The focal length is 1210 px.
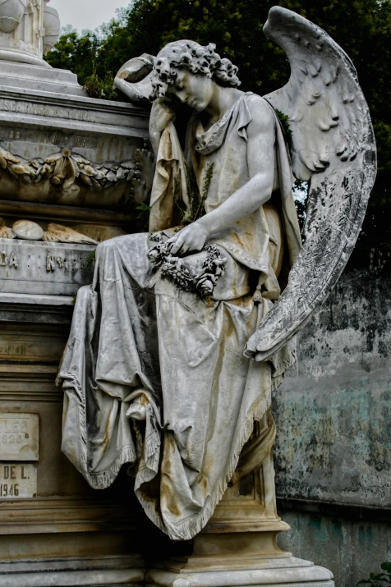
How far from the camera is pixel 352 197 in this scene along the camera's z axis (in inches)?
273

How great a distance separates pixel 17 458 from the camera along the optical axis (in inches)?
267

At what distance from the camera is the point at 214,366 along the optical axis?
658cm

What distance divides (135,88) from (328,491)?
6777 mm

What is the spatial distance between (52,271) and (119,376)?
903 mm

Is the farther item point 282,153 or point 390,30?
point 390,30

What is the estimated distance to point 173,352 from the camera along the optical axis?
21.5 ft

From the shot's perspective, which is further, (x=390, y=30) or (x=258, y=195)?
(x=390, y=30)

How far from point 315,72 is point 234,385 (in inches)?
76.9

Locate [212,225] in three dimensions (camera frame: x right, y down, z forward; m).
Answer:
(0.09, -0.38, 6.74)

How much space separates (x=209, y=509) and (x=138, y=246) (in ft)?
5.08

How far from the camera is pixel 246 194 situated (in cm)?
678

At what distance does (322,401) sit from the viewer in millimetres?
13416

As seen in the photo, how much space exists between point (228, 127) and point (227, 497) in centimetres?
214

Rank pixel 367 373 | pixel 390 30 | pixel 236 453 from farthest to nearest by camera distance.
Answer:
pixel 390 30, pixel 367 373, pixel 236 453

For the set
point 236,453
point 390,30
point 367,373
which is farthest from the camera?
point 390,30

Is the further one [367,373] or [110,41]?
[110,41]

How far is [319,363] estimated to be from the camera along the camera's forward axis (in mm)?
13524

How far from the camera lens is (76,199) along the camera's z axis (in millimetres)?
7402

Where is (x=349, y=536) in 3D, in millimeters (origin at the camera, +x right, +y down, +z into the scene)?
(1588, 2507, 12442)

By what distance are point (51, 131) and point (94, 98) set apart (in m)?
0.44

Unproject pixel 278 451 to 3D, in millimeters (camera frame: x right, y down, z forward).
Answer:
(972, 1856, 14196)

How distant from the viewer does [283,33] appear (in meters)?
7.16
